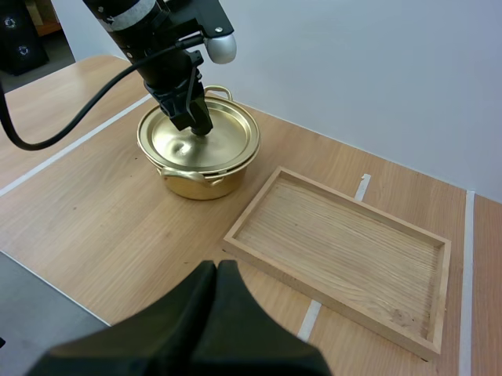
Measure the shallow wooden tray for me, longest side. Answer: Roughly 25.9 cm.
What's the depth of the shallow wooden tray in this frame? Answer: I'd say 39.1 cm.
